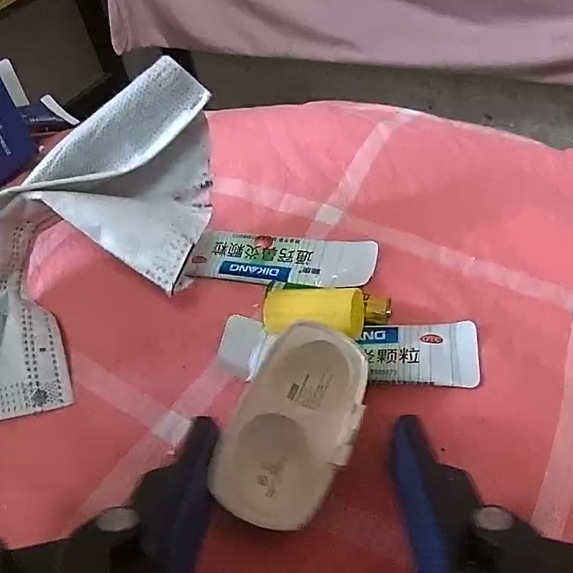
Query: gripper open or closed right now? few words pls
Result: open, fingers apart
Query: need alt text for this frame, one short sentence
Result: A gripper reaches toward a beige plastic case, a yellow cylinder and printed sachets on a pink-red cloth.
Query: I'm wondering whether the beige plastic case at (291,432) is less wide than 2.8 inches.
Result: yes
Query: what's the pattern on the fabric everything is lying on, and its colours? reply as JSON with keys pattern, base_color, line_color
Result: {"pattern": "plaid", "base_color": "pinkish red", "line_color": "light pink"}
